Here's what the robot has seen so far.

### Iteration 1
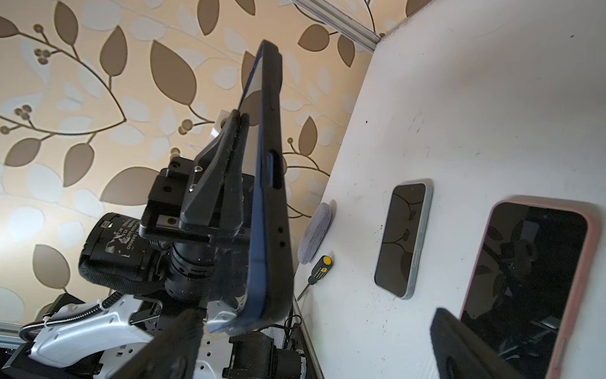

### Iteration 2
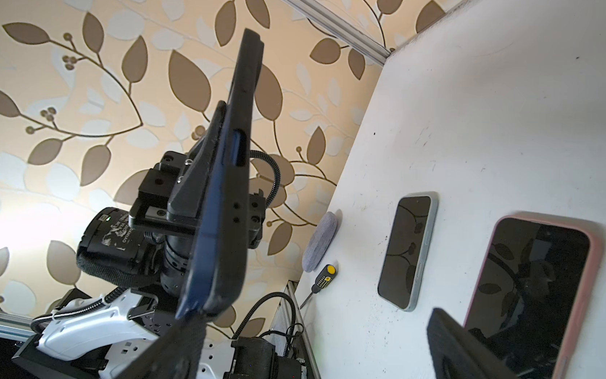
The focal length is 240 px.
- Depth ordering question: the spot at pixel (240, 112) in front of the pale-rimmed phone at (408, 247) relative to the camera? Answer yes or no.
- Yes.
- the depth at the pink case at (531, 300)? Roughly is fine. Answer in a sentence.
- From where the picture was taken, the pink case at (531, 300) is about 19 centimetres away.
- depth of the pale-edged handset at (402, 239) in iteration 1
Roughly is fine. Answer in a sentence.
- The distance between the lens and the pale-edged handset at (402, 239) in iteration 1 is 34 centimetres.
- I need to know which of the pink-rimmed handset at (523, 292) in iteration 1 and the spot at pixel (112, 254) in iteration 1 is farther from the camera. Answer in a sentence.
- In terms of distance to the camera, between the pink-rimmed handset at (523, 292) in iteration 1 and the spot at pixel (112, 254) in iteration 1 the larger belongs to the spot at pixel (112, 254) in iteration 1.
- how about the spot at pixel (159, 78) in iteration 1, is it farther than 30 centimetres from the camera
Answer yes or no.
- Yes.
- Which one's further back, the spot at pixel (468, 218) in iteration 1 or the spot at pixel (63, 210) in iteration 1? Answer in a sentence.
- From the camera's viewpoint, the farther of the spot at pixel (468, 218) in iteration 1 and the spot at pixel (63, 210) in iteration 1 is the spot at pixel (63, 210) in iteration 1.
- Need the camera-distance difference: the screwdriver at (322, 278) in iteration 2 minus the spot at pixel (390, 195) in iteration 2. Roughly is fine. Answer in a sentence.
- From the camera, the screwdriver at (322, 278) in iteration 2 is more distant than the spot at pixel (390, 195) in iteration 2 by 9 centimetres.
